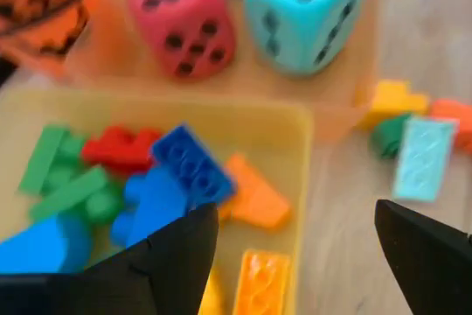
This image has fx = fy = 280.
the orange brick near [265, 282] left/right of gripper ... Left.
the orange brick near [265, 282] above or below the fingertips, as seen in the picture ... Below.
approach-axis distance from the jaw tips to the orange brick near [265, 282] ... 5.6 cm.
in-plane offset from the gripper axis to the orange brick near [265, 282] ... 1.2 cm to the left / 8.8 cm down.
